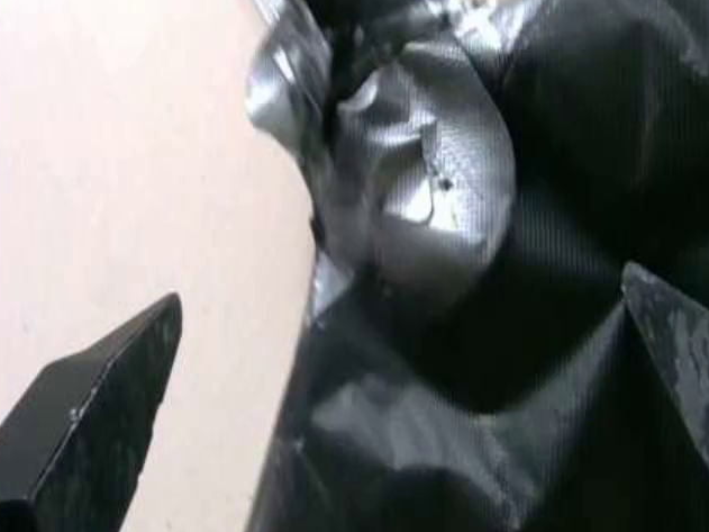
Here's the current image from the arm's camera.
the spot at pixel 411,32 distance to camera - 14 centimetres
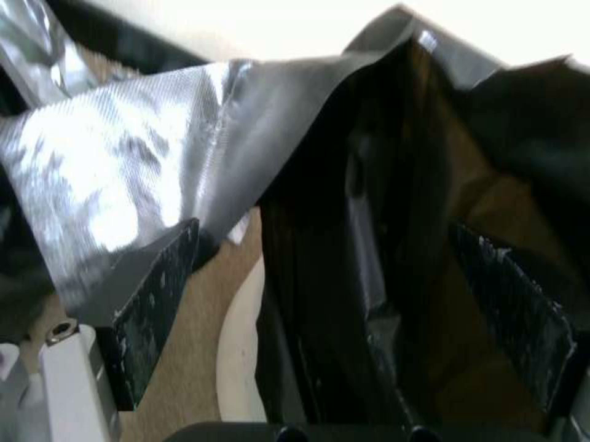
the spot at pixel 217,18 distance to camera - 35 centimetres
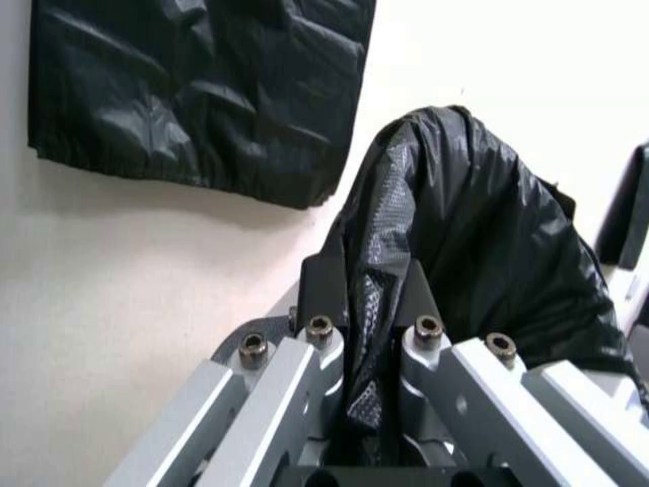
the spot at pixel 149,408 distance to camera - 44 centimetres
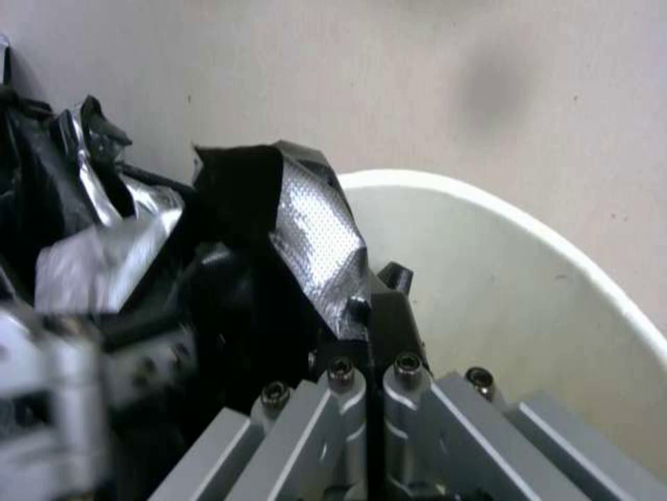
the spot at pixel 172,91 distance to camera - 45 centimetres
